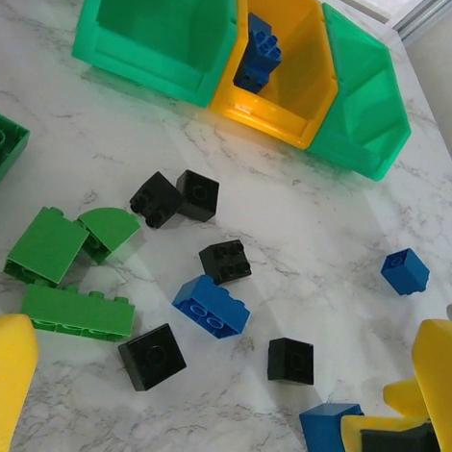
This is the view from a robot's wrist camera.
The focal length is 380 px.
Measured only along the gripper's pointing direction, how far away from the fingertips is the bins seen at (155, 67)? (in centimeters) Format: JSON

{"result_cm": 26.5}

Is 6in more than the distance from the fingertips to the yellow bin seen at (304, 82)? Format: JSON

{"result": false}

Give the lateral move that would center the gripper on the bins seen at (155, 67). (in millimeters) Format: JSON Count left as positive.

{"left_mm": 60}

